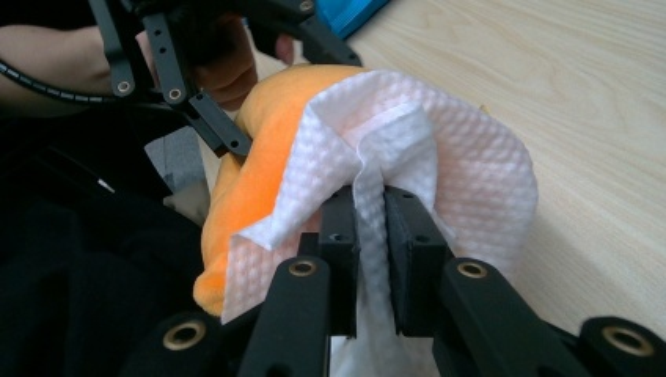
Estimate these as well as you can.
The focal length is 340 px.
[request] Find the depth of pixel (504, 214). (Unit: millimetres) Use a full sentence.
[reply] Seen from the camera, pixel (504, 214) lies at a depth of 109 mm.
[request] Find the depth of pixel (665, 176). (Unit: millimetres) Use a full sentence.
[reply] Seen from the camera, pixel (665, 176) lies at a depth of 159 mm.
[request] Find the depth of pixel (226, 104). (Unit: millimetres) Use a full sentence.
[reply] Seen from the camera, pixel (226, 104) lies at a depth of 236 mm.
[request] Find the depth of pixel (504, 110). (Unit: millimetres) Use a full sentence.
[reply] Seen from the camera, pixel (504, 110) lies at a depth of 217 mm.
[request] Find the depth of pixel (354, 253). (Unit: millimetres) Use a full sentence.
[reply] Seen from the camera, pixel (354, 253) lies at a depth of 71 mm.
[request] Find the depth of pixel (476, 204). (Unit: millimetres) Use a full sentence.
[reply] Seen from the camera, pixel (476, 204) lies at a depth of 110 mm.
